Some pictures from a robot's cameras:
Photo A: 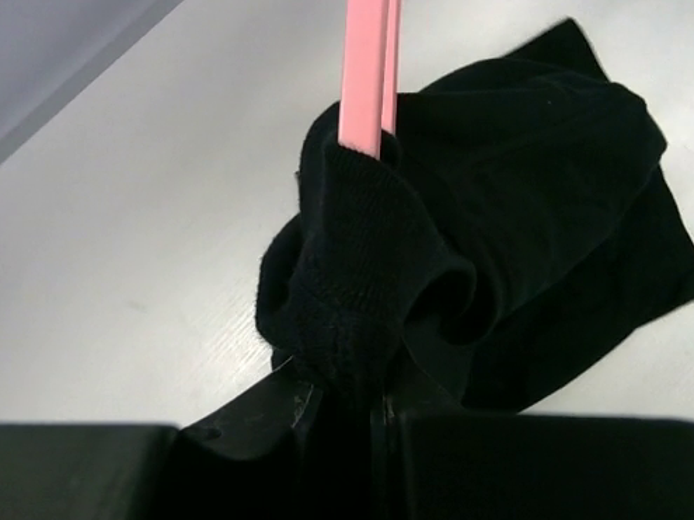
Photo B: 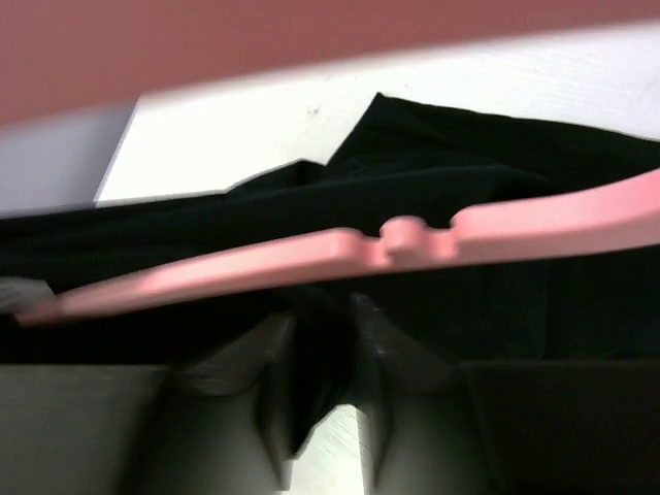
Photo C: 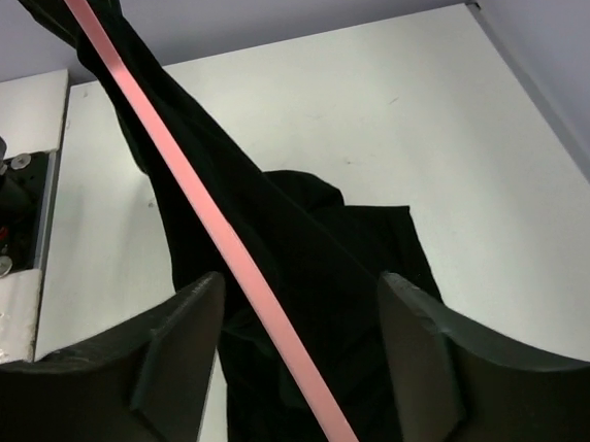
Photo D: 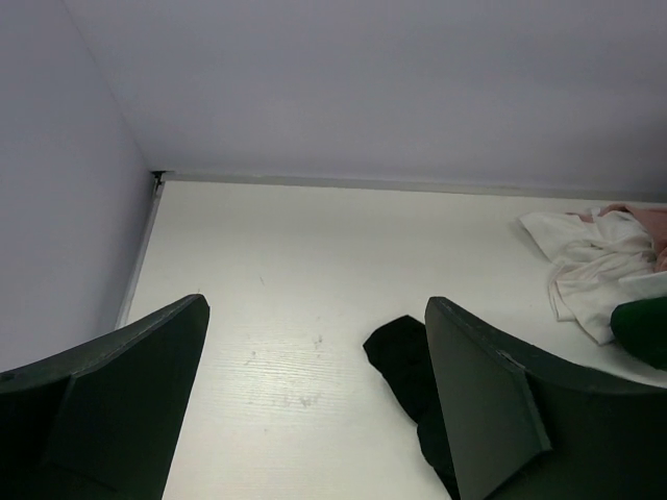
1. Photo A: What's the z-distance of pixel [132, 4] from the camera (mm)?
523 mm
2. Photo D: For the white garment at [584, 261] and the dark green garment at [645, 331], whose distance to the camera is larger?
the white garment
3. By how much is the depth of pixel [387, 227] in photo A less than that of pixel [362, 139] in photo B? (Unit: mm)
248 mm
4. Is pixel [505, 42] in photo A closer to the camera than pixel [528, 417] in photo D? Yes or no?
no
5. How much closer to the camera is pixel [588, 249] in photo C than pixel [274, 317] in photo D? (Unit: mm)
151 mm
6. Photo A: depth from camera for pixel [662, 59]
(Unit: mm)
446 mm
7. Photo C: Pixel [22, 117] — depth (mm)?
661 mm
